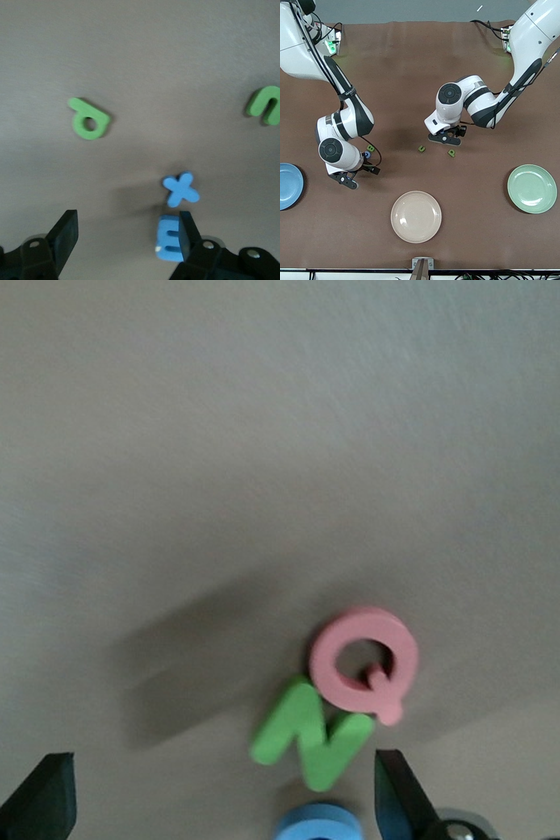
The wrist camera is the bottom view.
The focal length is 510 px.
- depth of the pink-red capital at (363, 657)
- 16.6 cm
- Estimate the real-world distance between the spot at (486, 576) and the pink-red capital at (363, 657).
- 4.6 cm
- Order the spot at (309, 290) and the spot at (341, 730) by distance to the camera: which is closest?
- The spot at (309, 290)
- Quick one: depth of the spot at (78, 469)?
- 14.7 cm
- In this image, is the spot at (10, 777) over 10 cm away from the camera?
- Yep
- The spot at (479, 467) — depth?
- 15.2 cm
